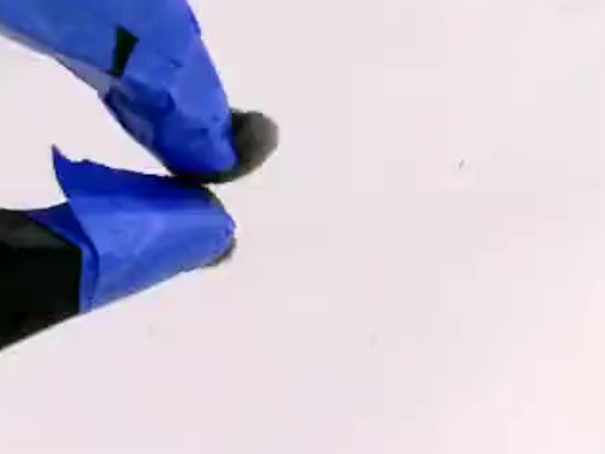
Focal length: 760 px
[request] Ranking the spot at pixel 318,219 and the spot at pixel 429,98 by distance from the camera, which comes out farther?
[reply] The spot at pixel 429,98
[request] Could you work out the distance between the spot at pixel 429,98 and the spot at pixel 318,219? Round it. Don't use digits.
[reply] Four centimetres
[request] Which one's further back, the spot at pixel 586,238 or the spot at pixel 533,6?
[reply] The spot at pixel 533,6
[request] How far into the scene is the spot at pixel 295,194, counting from the camera? Round it. Don't use digits.
[reply] Sixteen centimetres
[request] What's the camera depth reading for the spot at pixel 481,416? Round it. Don't use digits.
[reply] Thirteen centimetres
